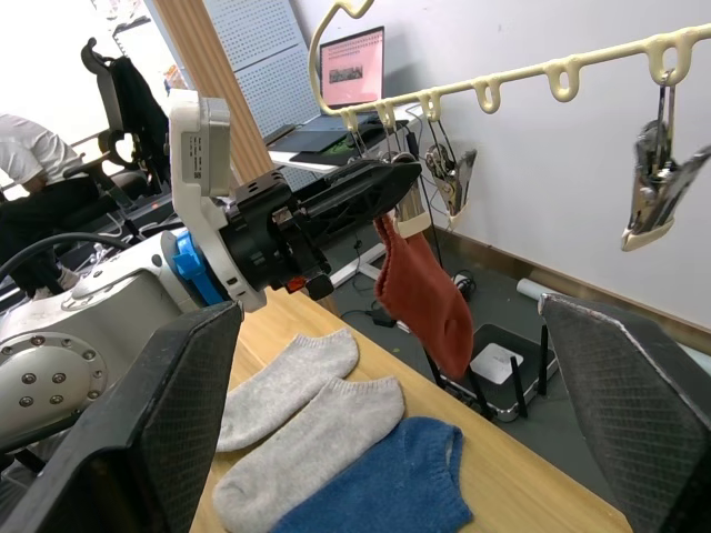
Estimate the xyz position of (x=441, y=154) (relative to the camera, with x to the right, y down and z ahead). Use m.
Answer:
(0.046, -0.058, 0.238)

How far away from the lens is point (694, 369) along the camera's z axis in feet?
0.219

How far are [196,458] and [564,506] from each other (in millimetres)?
293

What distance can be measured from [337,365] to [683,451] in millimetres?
405

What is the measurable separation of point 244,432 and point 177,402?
378 millimetres

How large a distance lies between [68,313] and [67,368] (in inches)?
1.07

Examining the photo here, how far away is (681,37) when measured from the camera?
14.3cm

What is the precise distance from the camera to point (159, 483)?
0.063 meters

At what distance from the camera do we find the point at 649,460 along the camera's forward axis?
0.221ft

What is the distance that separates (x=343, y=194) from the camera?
24.2 cm

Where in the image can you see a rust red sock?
(422, 294)

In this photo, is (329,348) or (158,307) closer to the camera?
(158,307)

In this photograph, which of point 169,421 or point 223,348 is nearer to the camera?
point 169,421

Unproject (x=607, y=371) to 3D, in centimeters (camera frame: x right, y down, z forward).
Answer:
(4.6, 2.0, 7.9)

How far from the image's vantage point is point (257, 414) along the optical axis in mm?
428

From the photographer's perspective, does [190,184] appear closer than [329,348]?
Yes

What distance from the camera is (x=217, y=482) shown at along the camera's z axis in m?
0.385

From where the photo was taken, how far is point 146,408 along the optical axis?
0.062 m
